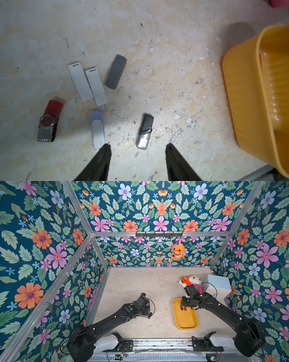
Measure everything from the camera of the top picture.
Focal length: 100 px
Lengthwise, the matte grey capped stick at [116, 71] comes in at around 0.055 m.
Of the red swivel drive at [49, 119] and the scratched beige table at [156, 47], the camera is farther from the scratched beige table.
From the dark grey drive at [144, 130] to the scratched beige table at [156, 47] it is 0.145 m.
